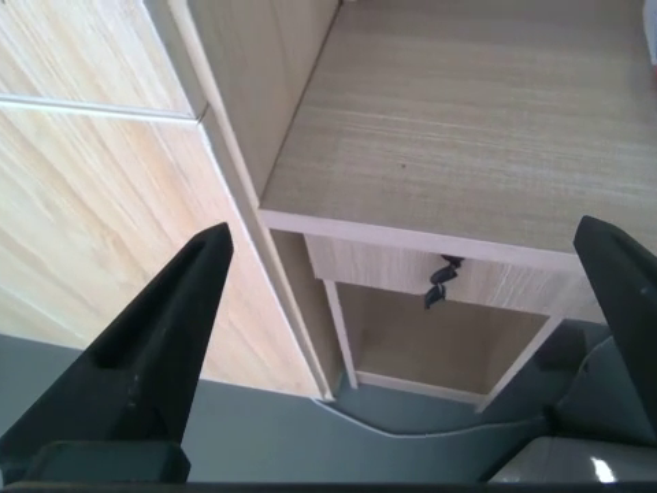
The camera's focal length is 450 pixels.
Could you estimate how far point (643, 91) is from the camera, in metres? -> 0.425 metres.
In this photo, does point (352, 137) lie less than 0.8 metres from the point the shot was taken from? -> Yes.
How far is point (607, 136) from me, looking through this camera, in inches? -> 15.7 inches.
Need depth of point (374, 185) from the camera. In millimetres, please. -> 388 millimetres.
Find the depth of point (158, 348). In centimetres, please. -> 8.8 centimetres.
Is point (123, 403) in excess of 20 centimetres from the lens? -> No.
